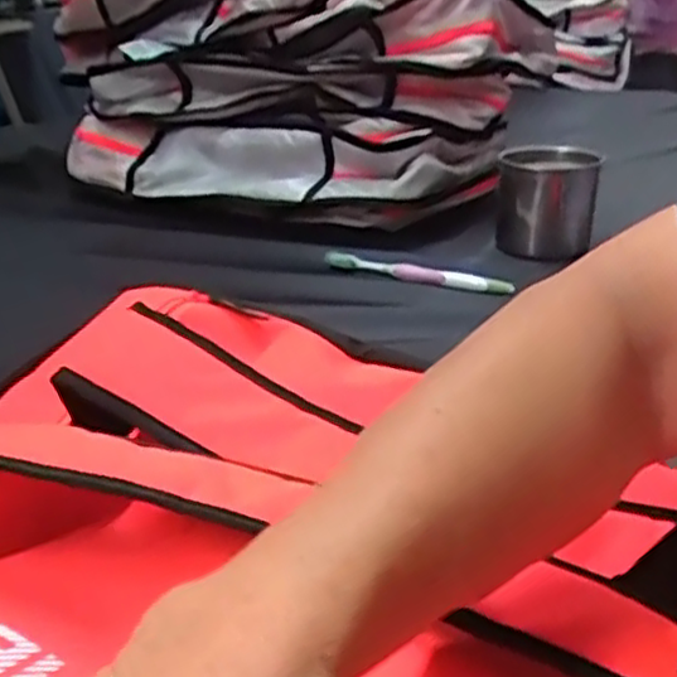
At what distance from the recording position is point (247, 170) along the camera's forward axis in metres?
0.970

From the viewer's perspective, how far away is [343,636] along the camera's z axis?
0.647ft

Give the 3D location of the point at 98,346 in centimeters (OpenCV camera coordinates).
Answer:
(-13.9, 0.4, 47.6)

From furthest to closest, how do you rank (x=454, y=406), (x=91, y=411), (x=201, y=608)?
(x=91, y=411)
(x=454, y=406)
(x=201, y=608)

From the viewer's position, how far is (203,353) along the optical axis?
474 millimetres

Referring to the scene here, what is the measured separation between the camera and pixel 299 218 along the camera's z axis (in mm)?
932

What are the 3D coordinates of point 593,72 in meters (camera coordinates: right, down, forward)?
(0.591, -0.617, 1.935)

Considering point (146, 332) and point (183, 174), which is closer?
point (146, 332)

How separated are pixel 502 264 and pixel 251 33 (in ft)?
1.441

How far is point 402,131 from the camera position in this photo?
0.897m

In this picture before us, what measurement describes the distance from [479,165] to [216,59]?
361mm

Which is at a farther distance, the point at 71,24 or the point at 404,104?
the point at 71,24

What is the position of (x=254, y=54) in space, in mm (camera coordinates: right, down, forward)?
(-104, -349, 1016)

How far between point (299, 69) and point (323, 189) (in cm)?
17.6

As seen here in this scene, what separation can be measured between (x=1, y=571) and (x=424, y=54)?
732 millimetres

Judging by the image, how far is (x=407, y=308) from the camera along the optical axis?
0.711 metres

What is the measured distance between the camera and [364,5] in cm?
92.5

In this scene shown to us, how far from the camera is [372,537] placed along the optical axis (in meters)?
0.216

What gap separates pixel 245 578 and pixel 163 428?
0.245 meters

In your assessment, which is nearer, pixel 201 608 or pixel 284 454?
pixel 201 608

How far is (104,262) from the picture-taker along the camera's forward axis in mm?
853

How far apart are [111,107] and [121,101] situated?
0.62 inches

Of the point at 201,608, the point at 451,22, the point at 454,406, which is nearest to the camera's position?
the point at 201,608
